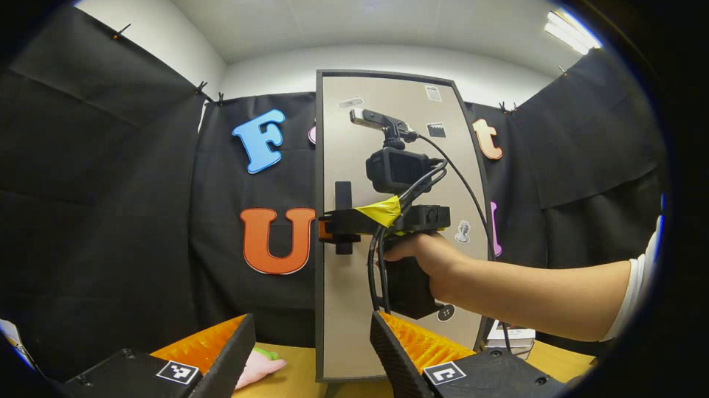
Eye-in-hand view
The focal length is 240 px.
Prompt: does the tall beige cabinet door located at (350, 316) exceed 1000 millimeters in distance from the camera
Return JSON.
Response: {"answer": false}

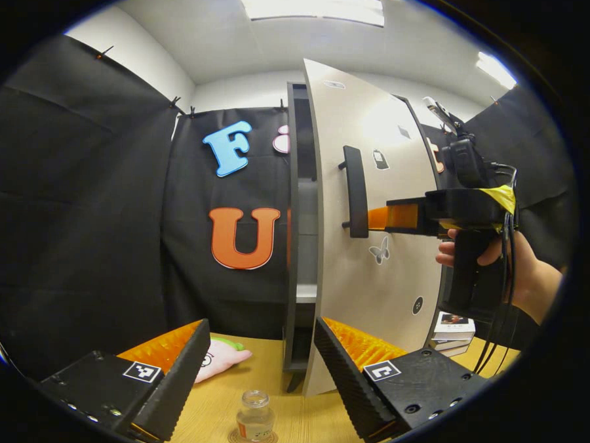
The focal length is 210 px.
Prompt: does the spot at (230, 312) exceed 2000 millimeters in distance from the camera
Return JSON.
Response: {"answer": false}

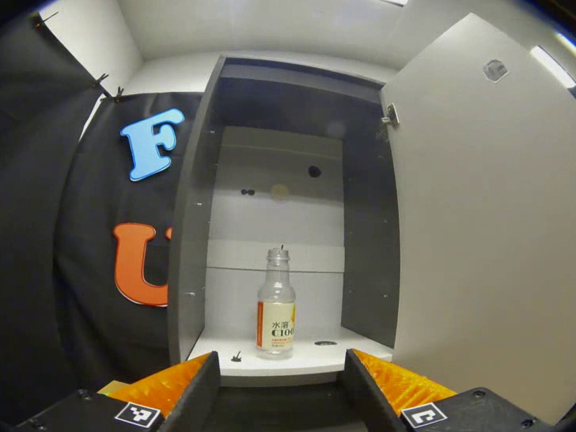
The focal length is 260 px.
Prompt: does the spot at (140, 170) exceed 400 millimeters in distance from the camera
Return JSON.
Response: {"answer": true}

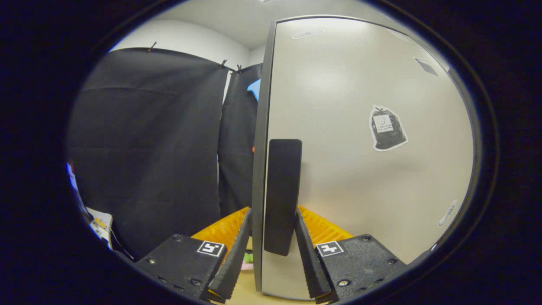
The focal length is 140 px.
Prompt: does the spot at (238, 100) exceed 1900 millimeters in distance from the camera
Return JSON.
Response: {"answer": false}

